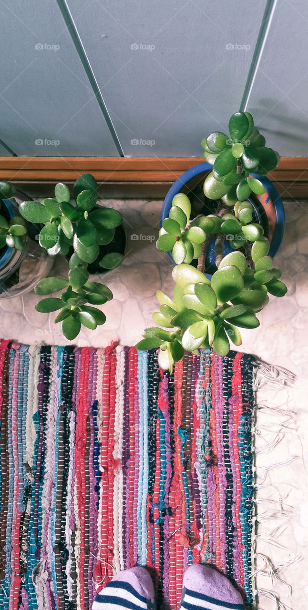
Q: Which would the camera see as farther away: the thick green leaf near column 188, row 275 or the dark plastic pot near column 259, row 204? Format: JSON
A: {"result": "dark plastic pot"}
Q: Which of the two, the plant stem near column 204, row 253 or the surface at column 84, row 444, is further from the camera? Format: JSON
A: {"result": "surface at column 84, row 444"}
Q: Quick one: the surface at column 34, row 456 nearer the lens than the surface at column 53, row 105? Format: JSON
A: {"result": false}
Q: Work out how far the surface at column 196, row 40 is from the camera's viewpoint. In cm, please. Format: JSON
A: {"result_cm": 59.6}
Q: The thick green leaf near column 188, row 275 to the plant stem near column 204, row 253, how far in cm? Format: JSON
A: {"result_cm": 10.0}
